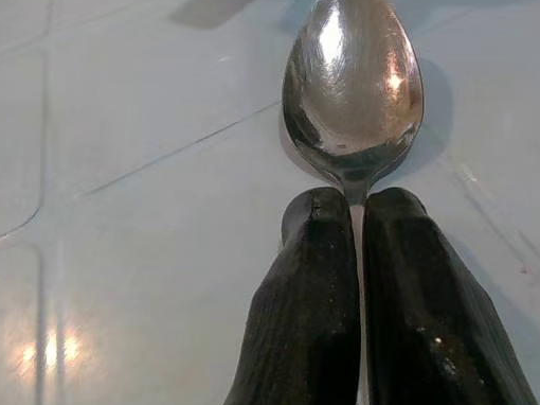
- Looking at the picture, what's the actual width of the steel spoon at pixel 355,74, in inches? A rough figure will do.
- 2 in
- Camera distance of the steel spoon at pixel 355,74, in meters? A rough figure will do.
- 0.12 m
